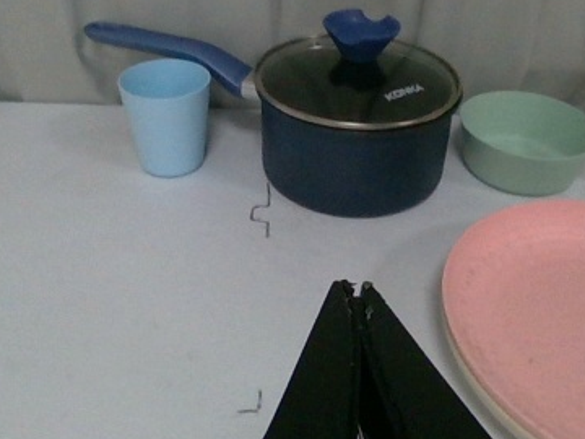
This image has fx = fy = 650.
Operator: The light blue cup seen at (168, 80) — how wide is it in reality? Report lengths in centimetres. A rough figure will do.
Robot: roughly 6 cm
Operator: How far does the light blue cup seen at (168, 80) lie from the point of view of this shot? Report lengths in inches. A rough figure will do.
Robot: I'd say 23 in.
